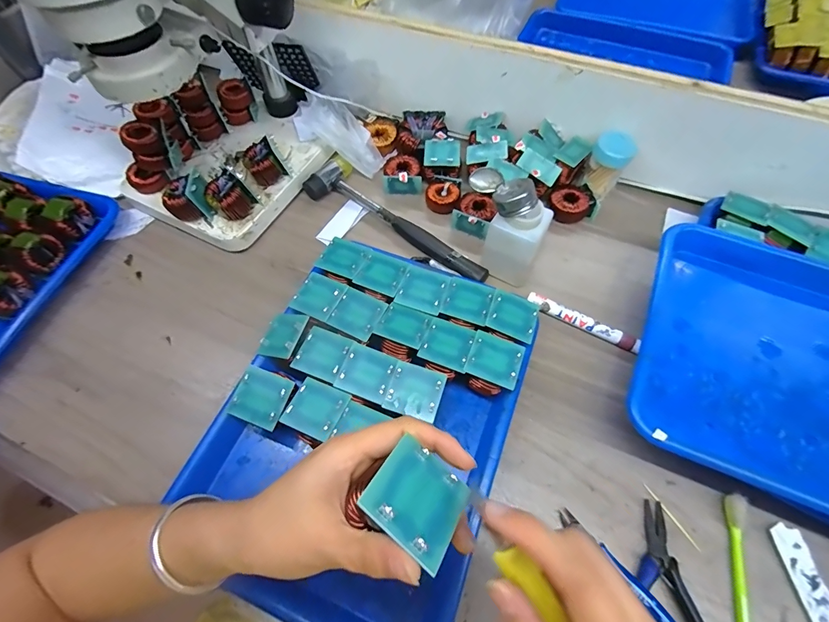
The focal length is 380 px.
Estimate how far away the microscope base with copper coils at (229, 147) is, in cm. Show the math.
Edge pixels: (258, 93), (149, 215)
Real size ≈ 20.9 cm
Size in the image = √((258 − 149)² + (215 − 93)²) = 164 px
Distance from the camera = focal length × real size ÷ size in the image = 380 × 20.9 ÷ 164 = 48.4 cm
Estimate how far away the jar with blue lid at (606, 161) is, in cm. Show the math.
Edge pixels: (630, 136), (591, 193)
Real size ≈ 8.6 cm
Size in the image = √((630 − 591)² + (193 − 136)²) = 69 px
Distance from the camera = focal length × real size ÷ size in the image = 380 × 8.6 ÷ 69 = 47.4 cm
